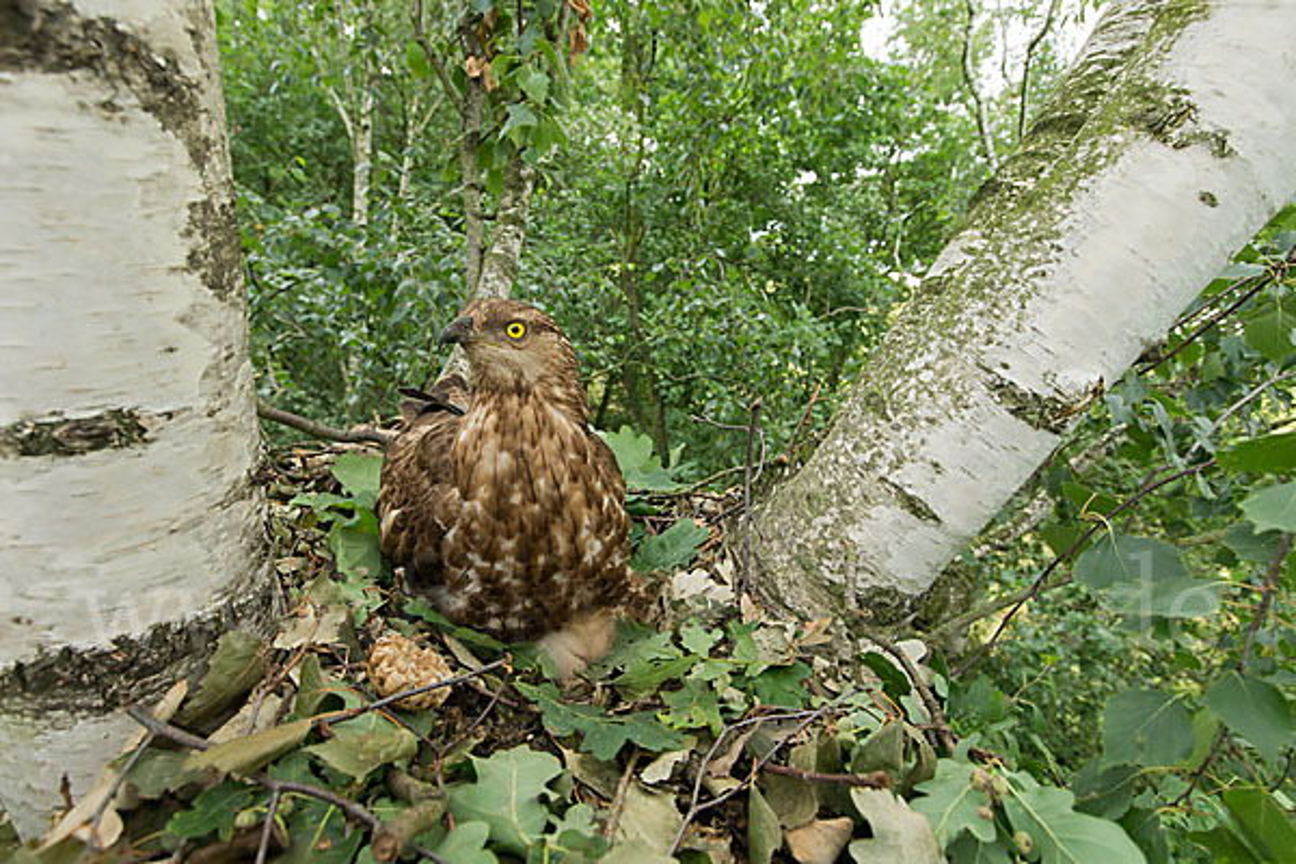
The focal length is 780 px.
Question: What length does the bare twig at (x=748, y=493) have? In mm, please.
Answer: 182 millimetres.

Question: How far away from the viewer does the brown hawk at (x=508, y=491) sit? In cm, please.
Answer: 73.4 centimetres.

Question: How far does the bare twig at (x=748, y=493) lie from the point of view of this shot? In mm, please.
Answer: 747 millimetres.

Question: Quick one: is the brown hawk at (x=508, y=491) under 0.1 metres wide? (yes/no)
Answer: No.

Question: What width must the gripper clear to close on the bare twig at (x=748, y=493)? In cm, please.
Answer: 0.6 centimetres.

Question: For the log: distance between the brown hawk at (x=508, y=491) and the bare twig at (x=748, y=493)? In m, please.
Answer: 0.228 metres.

